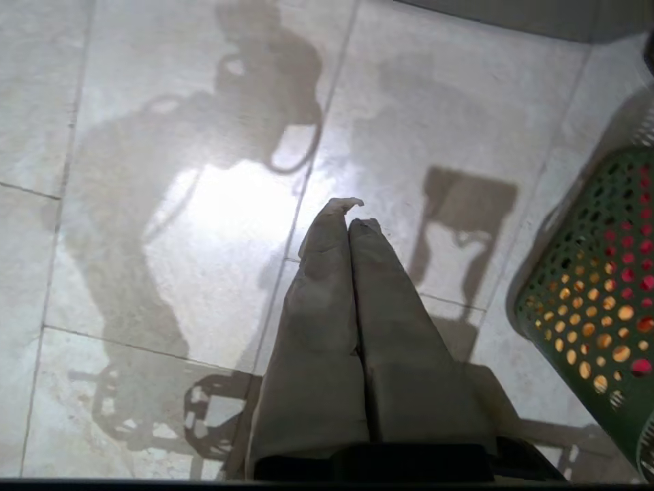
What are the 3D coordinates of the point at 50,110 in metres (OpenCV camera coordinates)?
(-0.405, -0.197, 0.626)

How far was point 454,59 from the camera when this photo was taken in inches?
25.74

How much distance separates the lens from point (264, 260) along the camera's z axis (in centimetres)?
69.7

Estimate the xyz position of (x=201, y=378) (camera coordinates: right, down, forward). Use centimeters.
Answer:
(-21.3, 22.5, 73.6)

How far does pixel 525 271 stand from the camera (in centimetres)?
72.5

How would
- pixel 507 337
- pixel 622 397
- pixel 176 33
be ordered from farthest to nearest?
1. pixel 507 337
2. pixel 176 33
3. pixel 622 397

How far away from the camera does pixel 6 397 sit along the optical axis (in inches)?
28.44

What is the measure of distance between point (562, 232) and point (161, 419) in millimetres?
721

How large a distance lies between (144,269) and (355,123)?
15.77 inches

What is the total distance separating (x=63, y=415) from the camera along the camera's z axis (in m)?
0.74

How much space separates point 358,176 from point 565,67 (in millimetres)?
341

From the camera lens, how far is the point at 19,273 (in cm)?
67.7

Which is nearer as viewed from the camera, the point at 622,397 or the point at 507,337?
the point at 622,397

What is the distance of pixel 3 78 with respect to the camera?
0.61 m

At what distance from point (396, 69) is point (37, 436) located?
0.86m

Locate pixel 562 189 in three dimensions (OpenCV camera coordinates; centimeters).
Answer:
(36.4, -8.6, 70.3)

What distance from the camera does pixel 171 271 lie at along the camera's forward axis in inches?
27.25

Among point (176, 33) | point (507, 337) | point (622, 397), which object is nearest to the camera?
point (622, 397)

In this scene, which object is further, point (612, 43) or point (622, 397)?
point (612, 43)

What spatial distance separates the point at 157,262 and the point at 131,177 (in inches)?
5.34

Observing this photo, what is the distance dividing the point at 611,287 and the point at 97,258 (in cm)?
72.0

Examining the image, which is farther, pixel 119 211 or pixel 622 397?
pixel 119 211

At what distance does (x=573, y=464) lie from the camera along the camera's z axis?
82.7 centimetres
